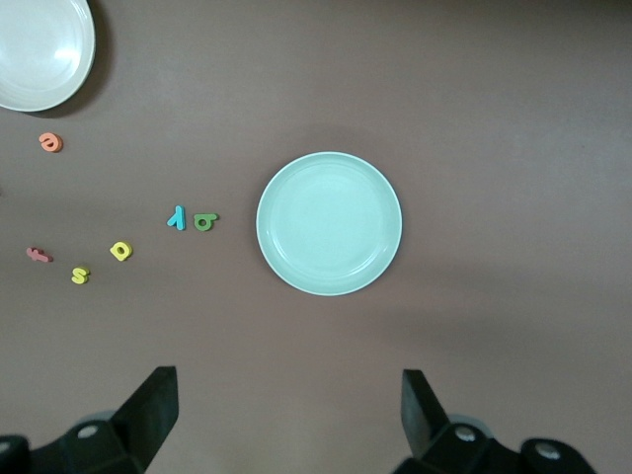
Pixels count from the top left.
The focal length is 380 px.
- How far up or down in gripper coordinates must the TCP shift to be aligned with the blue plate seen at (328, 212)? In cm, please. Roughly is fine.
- Up by 5 centimeters
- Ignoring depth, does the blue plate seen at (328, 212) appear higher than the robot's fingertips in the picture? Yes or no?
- Yes
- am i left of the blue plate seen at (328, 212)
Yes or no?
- Yes
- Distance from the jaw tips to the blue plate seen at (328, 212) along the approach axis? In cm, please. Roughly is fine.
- About 38 centimeters
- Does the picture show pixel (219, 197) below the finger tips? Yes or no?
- No
